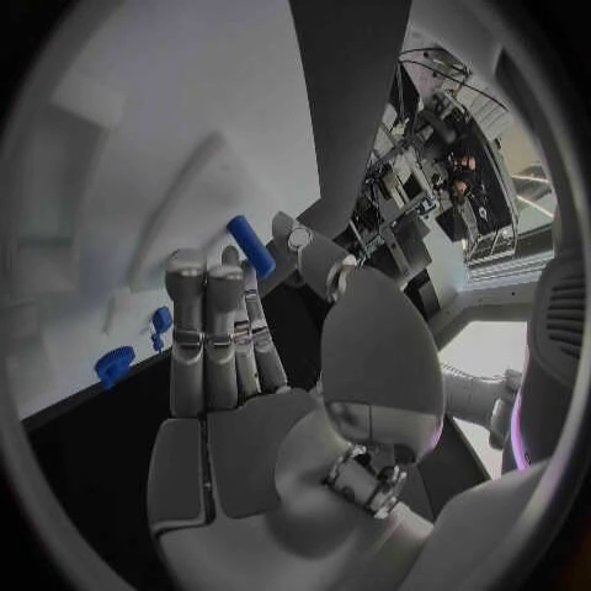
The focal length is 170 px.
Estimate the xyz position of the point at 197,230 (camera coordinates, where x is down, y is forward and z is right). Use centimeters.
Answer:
(-3.7, 10.6, -6.8)

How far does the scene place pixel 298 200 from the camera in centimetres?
17.8

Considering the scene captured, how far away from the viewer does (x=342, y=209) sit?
12.98 inches

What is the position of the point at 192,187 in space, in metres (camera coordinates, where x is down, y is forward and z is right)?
(-0.048, 0.075, -0.055)

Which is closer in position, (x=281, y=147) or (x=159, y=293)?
(x=281, y=147)

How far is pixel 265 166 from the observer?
10.2 cm

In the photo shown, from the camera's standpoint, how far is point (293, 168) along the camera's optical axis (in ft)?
0.401

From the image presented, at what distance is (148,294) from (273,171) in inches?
5.50

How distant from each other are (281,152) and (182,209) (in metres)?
0.072

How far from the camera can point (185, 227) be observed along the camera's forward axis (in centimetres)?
9.4

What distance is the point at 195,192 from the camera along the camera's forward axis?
3.11 inches

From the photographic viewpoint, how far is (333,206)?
0.893 ft

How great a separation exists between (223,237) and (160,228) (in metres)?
0.062

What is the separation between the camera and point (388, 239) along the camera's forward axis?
3.356 ft

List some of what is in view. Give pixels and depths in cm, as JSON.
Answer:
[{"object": "small blue cylindrical peg", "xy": [250, 246], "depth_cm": 11.9}]

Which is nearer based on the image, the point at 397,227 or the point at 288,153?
the point at 288,153

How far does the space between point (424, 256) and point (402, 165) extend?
21.63 inches

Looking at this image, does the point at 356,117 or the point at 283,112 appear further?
the point at 356,117
